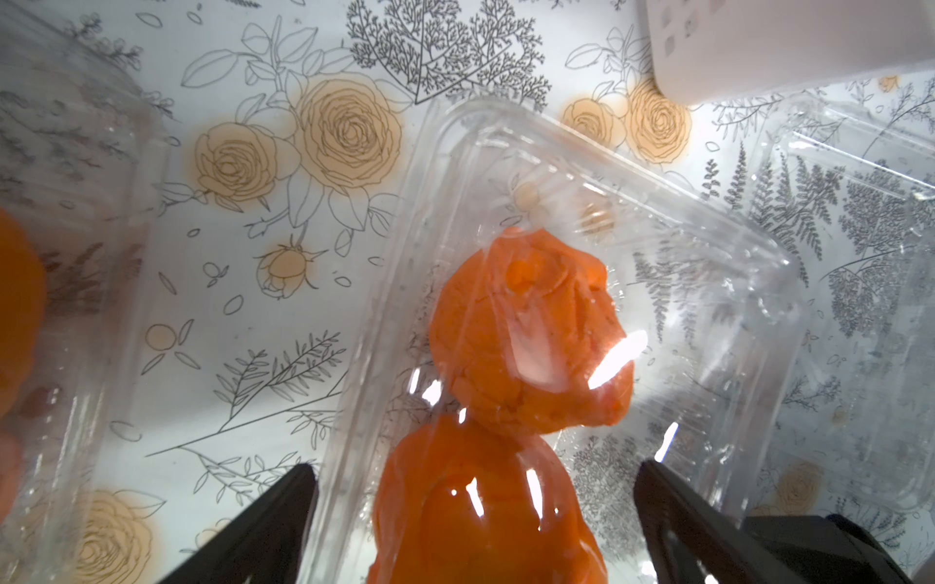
the container at <83, 147> in-plane end effector correction	left: 12.9 cm, then up: 7.9 cm
